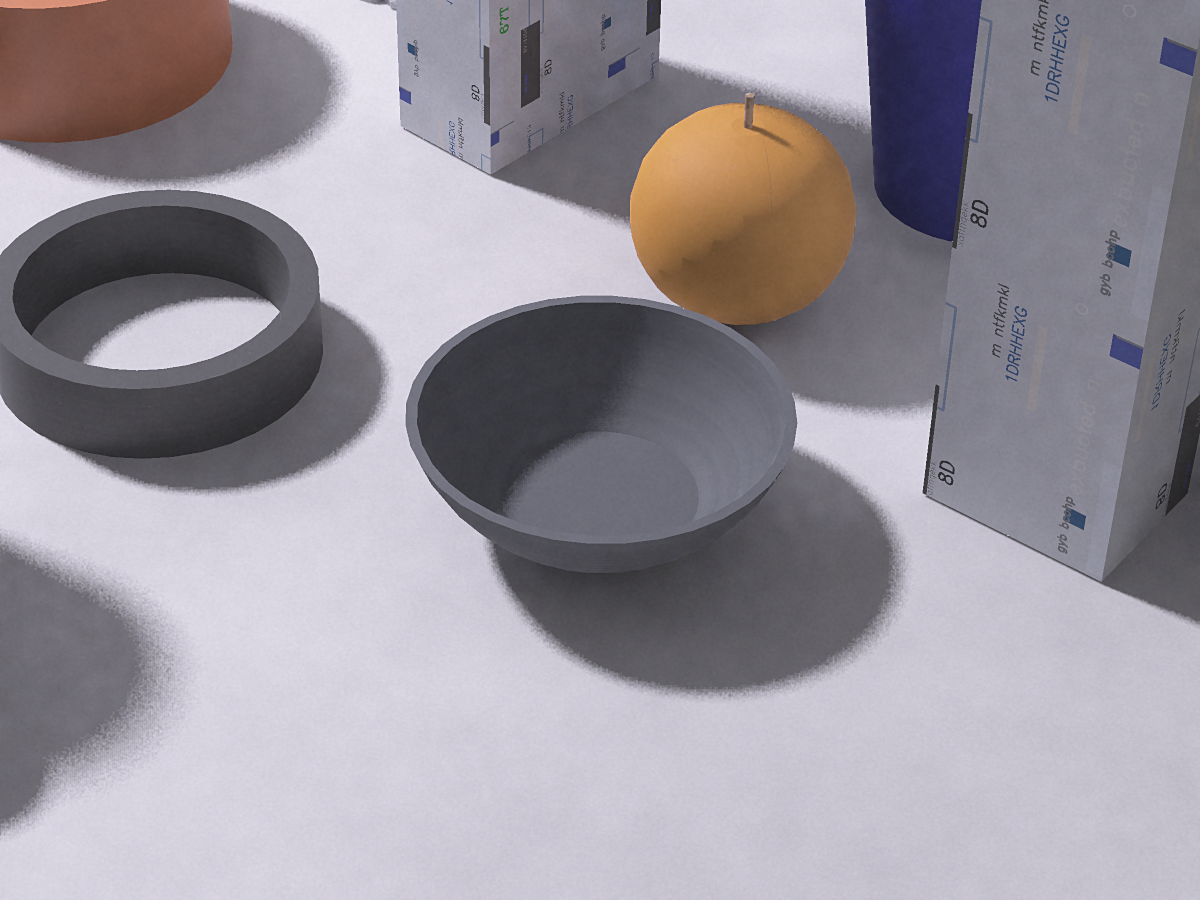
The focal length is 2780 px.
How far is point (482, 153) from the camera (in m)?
0.850
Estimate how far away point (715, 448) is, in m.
0.740
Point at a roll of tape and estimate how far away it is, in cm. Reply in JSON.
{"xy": [167, 396], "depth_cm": 73.5}
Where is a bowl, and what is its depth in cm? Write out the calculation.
Pixel: (600, 430)
Edges: (408, 434), (795, 434)
Apparent size = 795 - 408 = 387 px
Real size ≈ 9.9 cm
Distance from the camera = focal length * real size / apparent size = 2780 * 9.9 / 387 = 71.1 cm
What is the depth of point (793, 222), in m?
0.760
